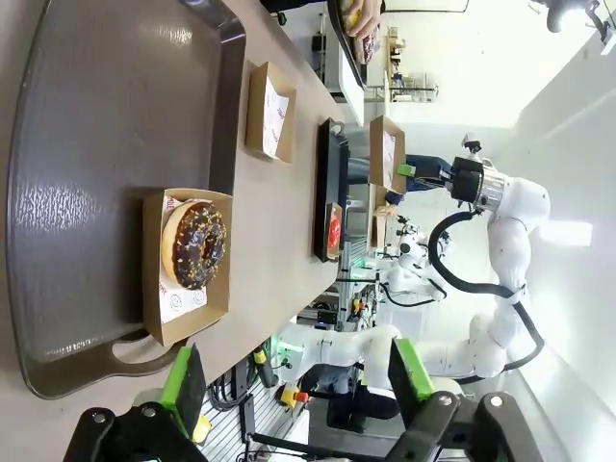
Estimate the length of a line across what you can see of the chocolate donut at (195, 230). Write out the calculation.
True span ≈ 8.8 cm
Opposite edges: (193, 202), (193, 289)
Span in pixels = 289 - 202 = 87 px
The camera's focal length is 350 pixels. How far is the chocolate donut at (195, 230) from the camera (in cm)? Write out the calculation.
Depth = focal length · true span / span in pixels = 350 · 8.8 / 87 = 35.4 cm
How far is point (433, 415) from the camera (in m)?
0.083
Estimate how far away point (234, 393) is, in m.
0.802
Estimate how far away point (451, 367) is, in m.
0.837
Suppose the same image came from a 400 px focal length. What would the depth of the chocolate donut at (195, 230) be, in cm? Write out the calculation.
Depth = focal length · true span / span in pixels = 400 · 8.8 / 87 = 40.5 cm
